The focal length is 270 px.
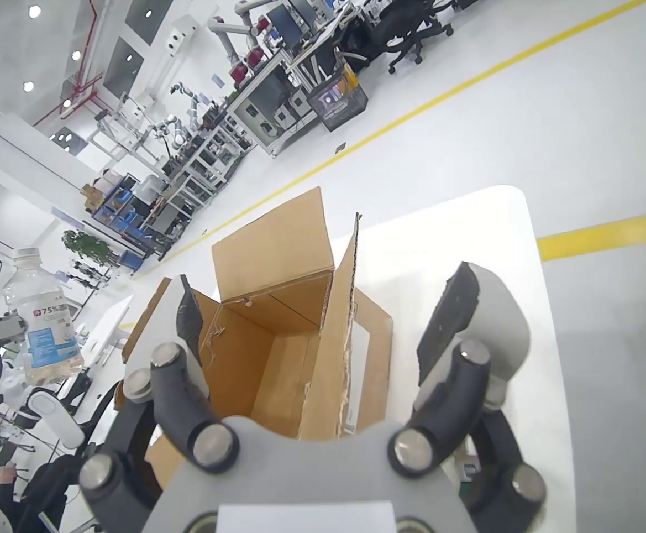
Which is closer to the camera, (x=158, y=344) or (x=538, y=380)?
(x=158, y=344)

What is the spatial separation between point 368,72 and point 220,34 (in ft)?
6.088

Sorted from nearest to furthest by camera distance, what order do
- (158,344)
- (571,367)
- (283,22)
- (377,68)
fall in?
(158,344) < (571,367) < (283,22) < (377,68)

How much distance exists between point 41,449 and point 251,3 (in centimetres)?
559.0

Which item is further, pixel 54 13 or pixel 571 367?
pixel 54 13

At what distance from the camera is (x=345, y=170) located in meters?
2.242

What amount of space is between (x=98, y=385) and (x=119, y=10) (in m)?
7.434

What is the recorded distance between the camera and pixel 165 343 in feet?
0.274

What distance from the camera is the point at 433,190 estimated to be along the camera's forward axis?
4.760 feet

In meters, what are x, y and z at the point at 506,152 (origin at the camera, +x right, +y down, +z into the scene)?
(0.903, -0.563, 1.264)

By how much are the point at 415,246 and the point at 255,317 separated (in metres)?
0.346

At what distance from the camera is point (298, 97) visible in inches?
121.99

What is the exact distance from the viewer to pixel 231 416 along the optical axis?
1.661 ft

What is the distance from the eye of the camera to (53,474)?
1482 millimetres

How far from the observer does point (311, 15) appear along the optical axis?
9.549ft

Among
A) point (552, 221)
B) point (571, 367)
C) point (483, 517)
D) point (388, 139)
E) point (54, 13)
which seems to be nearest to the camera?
point (483, 517)

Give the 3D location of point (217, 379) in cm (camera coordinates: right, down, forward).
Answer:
(-20.7, 21.9, 50.7)

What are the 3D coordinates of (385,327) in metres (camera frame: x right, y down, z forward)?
(0.097, 0.097, 0.421)

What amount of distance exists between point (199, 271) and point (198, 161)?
8.513ft

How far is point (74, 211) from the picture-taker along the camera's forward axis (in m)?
4.966

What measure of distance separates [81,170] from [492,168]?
7.067m

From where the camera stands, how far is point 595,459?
1.899ft
